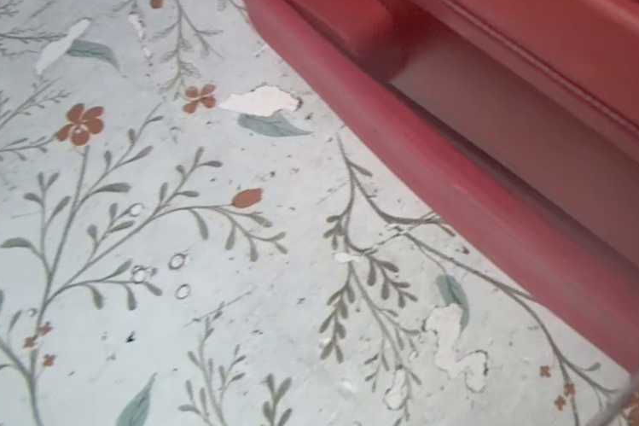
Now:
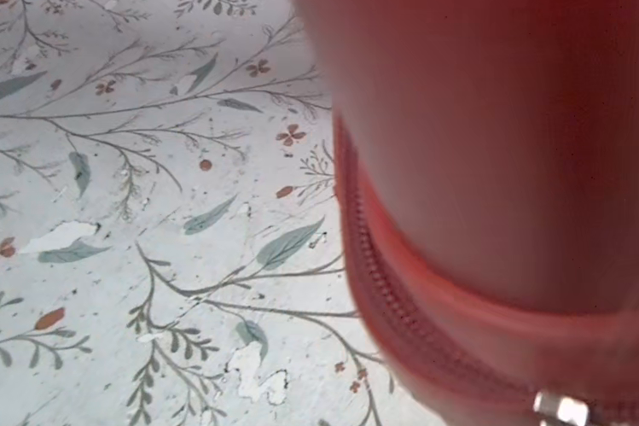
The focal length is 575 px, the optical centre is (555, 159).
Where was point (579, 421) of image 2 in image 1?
moved
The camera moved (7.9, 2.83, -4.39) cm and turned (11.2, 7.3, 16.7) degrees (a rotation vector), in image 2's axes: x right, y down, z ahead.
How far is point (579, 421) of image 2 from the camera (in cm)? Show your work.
Same point in image 1: it moved, so can't triangulate
Depth by eye ≈ 8.9 cm
